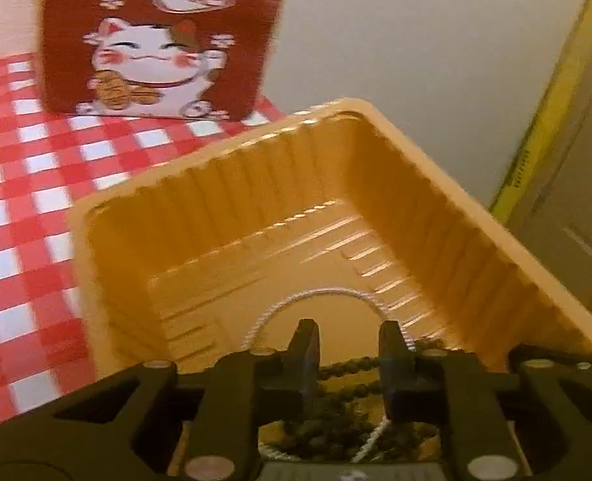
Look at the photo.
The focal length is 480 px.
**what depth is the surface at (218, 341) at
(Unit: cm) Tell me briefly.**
About 28.3cm from the camera.

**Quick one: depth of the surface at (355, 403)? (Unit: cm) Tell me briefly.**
The surface at (355, 403) sits about 24.5cm away.

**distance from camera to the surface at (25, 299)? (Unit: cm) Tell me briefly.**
Looks like 28.1cm.

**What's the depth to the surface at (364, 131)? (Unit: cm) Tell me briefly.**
Estimated at 31.4cm.

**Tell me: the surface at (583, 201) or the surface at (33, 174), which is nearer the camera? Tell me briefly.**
That would be the surface at (33, 174).

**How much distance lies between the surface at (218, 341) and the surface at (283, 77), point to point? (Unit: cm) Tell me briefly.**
About 62.3cm.

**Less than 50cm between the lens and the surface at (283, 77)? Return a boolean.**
False

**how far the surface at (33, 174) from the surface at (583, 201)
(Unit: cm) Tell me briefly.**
I get 153.3cm.

